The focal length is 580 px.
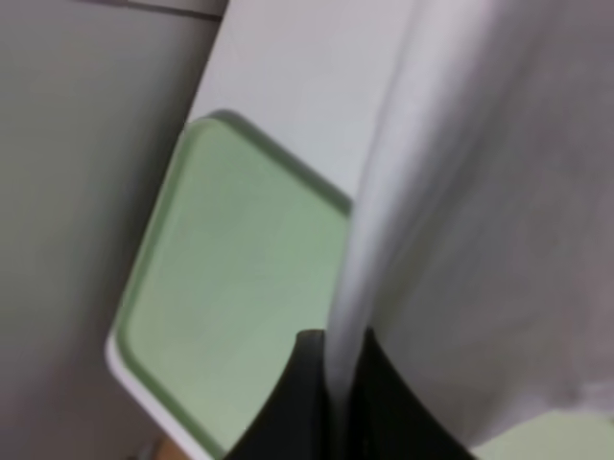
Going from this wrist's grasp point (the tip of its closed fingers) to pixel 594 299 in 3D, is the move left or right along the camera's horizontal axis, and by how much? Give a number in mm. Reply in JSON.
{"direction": "right", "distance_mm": 135}

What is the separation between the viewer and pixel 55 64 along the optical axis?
0.322 m

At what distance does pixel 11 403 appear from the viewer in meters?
0.511

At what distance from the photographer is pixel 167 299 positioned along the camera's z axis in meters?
0.468

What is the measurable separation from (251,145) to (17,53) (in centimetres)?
15.2

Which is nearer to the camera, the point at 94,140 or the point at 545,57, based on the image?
the point at 545,57

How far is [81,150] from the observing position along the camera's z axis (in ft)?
1.258

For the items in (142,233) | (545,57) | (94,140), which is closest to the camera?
(545,57)

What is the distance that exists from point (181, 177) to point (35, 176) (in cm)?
10.4

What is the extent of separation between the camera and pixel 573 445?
32.8 cm

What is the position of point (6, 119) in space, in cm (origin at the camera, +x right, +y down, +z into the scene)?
(-16.6, -6.2, 31.8)

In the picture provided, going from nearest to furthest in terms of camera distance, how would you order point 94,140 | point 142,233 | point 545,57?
point 545,57, point 94,140, point 142,233

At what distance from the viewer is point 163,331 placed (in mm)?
477

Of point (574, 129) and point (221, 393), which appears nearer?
point (574, 129)

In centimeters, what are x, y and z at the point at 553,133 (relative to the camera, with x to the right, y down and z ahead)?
(11.9, -5.0, 29.1)

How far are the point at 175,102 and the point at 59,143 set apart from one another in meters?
0.094

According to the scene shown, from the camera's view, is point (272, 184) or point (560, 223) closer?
point (560, 223)

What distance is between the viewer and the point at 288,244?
1.306 feet

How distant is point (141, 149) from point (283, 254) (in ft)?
0.446

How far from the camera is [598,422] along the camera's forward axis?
1.044 feet

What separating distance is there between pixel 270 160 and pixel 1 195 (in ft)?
0.544

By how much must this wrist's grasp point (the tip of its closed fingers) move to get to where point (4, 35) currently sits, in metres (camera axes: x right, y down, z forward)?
(-0.154, -0.127, 0.162)

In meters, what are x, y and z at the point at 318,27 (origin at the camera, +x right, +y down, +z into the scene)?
(0.003, -0.127, 0.359)

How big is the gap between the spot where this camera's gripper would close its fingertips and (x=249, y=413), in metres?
0.344

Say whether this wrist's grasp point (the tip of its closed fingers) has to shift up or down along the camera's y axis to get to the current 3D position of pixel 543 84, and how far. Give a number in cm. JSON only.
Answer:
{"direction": "up", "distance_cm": 10.4}

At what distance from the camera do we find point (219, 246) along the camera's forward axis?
431 mm
